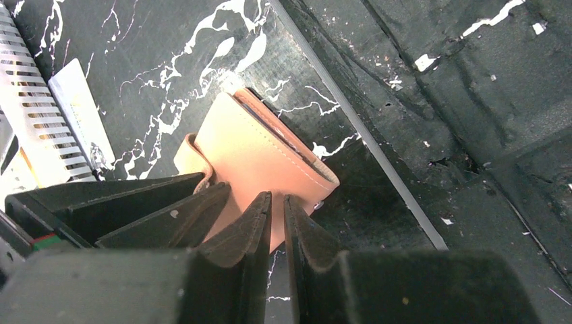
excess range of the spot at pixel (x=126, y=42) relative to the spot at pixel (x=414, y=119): 6 centimeters.
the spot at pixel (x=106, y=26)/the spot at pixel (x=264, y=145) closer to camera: The spot at pixel (x=264, y=145).
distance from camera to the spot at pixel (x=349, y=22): 14 centimeters.
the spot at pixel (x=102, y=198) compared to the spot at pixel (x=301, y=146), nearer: The spot at pixel (x=102, y=198).
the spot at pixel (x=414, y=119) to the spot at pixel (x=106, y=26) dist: 21 centimeters.
